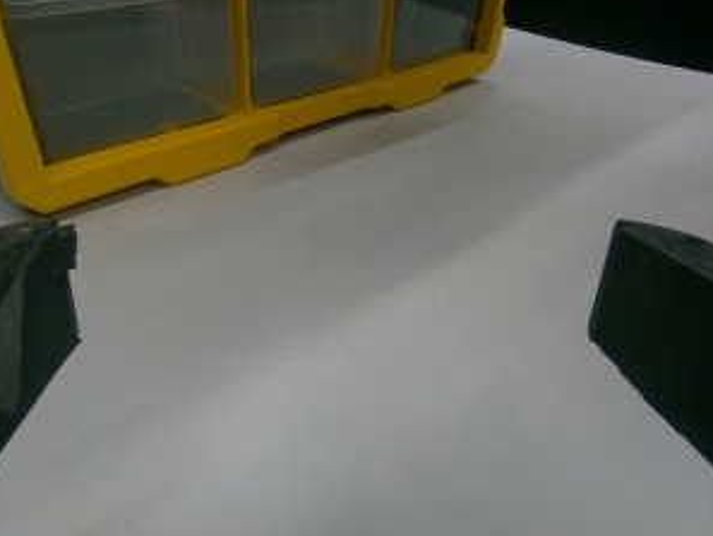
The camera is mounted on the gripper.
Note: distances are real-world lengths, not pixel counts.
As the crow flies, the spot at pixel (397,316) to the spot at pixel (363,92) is 20 centimeters.
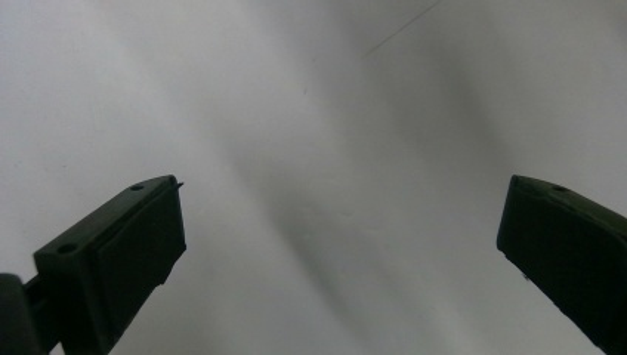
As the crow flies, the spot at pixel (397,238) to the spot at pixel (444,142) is 5 centimeters.
